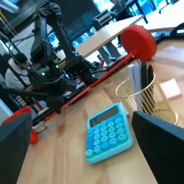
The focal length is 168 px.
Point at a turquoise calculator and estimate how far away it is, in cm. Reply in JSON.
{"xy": [109, 133], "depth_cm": 37.5}
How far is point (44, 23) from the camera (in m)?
0.634
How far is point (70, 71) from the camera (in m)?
0.725
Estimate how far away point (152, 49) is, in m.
0.576
